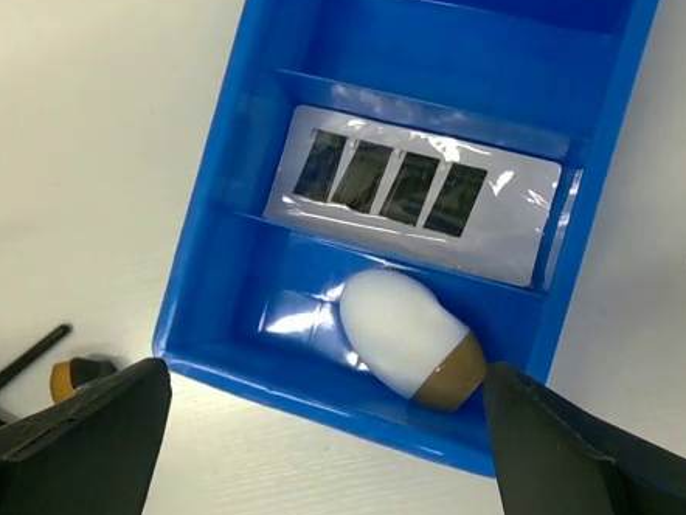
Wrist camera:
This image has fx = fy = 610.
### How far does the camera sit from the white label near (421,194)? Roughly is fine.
38 cm

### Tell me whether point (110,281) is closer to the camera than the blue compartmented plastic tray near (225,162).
nope

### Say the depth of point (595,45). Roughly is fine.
37 cm

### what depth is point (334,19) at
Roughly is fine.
40 cm

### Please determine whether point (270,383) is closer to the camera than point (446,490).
yep

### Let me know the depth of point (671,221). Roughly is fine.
35 cm

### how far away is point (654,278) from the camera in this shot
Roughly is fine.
35 cm

